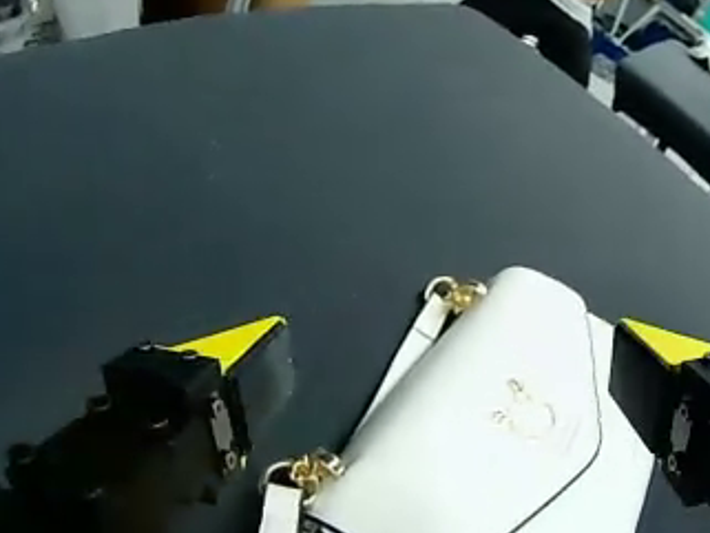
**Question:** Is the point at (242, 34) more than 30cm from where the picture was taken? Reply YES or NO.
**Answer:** YES.

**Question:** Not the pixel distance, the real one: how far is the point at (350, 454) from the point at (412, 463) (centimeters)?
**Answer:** 2.7cm.

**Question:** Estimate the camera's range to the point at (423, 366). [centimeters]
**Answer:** 22.3cm.

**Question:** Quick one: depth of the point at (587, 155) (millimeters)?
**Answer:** 496mm.

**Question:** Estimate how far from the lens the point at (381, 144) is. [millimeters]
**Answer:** 385mm.

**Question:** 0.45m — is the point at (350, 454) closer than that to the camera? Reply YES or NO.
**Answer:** YES.

